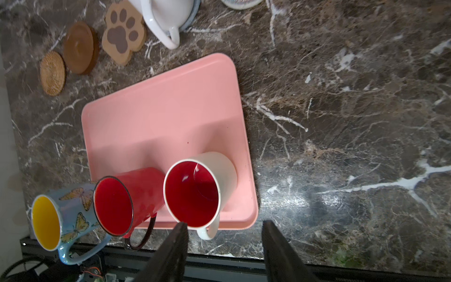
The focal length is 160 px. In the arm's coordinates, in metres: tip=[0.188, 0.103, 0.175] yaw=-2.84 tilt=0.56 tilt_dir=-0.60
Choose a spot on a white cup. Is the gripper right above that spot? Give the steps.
White cup: at (199, 185)
Going straight down, the gripper lands at: (261, 169)
Offset right in the picture ≈ -0.104 m
Offset up in the picture ≈ -0.032 m
Picture right, in the arm's axes = (cos(yaw), sin(yaw)) = (cos(-2.84), sin(-2.84)) = (-0.955, -0.297)
Picture up, in the arm's axes = (-sin(yaw), cos(yaw)) = (0.297, -0.955)
Move = offset right × picture right + offset up × picture up = -0.104 × (-0.955, -0.297) + (-0.032) × (0.297, -0.955) = (0.090, 0.061) m
Target = tip + move = (0.188, 0.103) + (0.090, 0.061) = (0.278, 0.164) m
Length of the move = √(0.090² + 0.061²) = 0.109 m
Lined up (within 0.02 m)? 0.109 ≥ 0.02, so no
